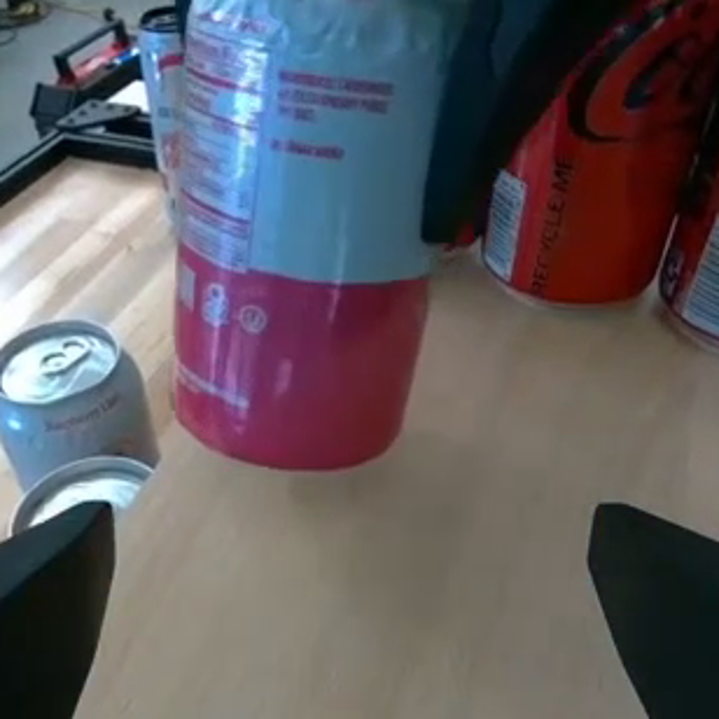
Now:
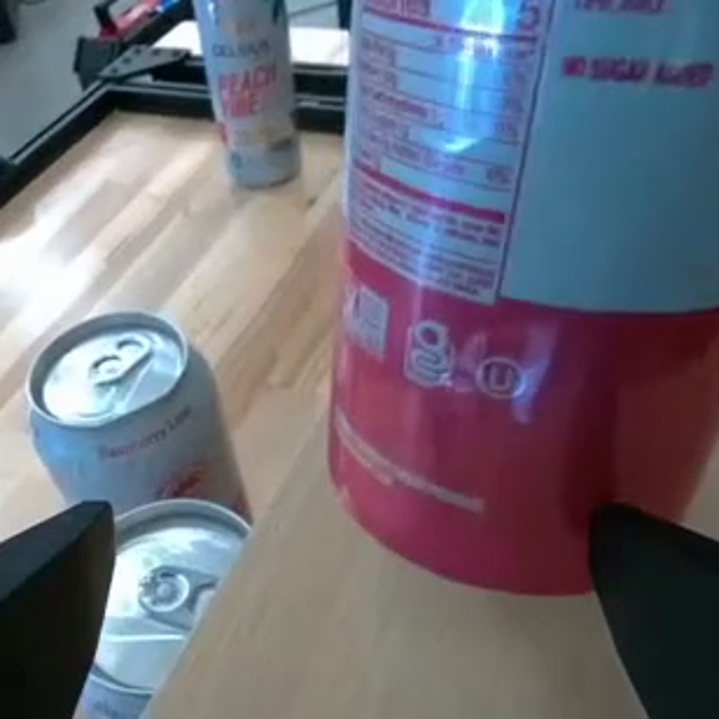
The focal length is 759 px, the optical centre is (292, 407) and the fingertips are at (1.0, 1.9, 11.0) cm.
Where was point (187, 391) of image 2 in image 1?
[117, 382]
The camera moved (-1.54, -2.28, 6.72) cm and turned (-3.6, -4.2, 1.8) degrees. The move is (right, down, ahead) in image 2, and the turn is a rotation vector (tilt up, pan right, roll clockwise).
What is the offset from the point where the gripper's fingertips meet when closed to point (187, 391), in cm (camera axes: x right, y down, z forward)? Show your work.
Match in image 1: (117, 382)
Lens distortion: small
With the camera's turn undone = (117, 382) rotated by (3.6, 4.2, -1.8) degrees = (173, 339)
Shift in y = 339 − 391 = -52 px
Pixels from centre = 339 − 407 = -68 px
Depth = (focal length × move down − pixels from centre × move ahead) ÷ shift = (759 × (-2.28) − (-68) × 6.72) ÷ (-52) = (-1730.52 − (-456.96)) ÷ (-52) = -1273.56 ÷ (-52) = 24.5 cm
Right of the camera = (x − centre x) × depth ÷ focal length = (187 − 292) × 24.5 ÷ 759 = -3.4 cm
Down from the camera = (y − centre y) × depth ÷ focal length = (391 − 407) × 24.5 ÷ 759 = -0.5 cm
From the fingertips = (right, down, depth) − fingertips = (-3.4, -0.5, 24.5) − (1.0, 1.9, 11.0) = (-4.4, -2.4, 13.5) cm
Would closing now pinch that exact spot? no
